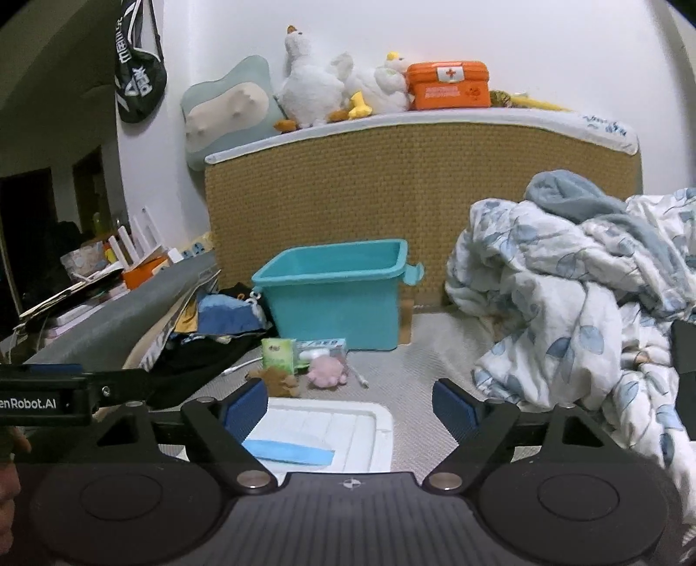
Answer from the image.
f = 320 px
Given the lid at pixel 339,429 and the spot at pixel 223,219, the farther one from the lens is the spot at pixel 223,219.
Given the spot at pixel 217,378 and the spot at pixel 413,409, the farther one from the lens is the spot at pixel 217,378.
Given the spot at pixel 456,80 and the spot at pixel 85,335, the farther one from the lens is the spot at pixel 456,80.
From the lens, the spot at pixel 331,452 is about 347 mm away.
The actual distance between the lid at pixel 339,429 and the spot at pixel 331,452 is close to 39 mm.
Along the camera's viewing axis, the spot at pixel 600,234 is 312 mm out.
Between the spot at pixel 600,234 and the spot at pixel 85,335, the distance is 778 mm.
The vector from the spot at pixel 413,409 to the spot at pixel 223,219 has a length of 668 mm.
